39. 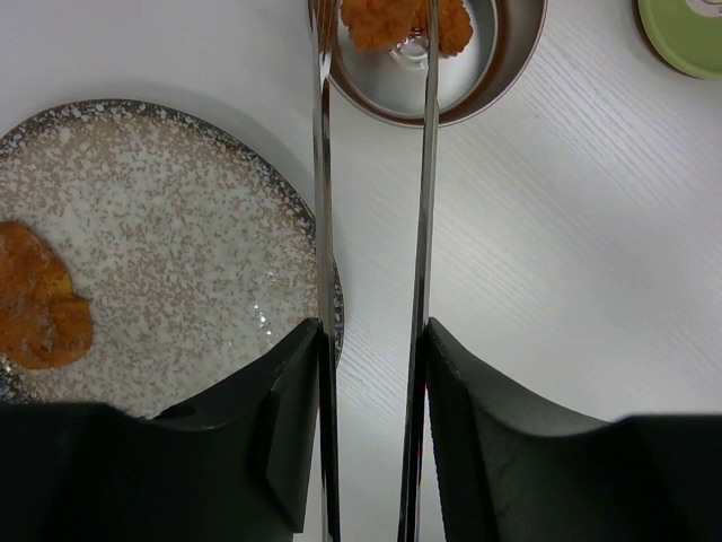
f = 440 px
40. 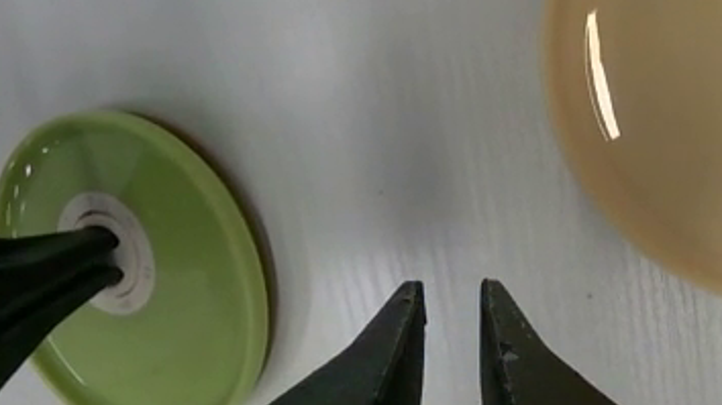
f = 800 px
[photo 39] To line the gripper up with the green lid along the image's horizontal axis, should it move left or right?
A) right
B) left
A)
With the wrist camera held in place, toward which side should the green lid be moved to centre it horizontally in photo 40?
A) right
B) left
A)
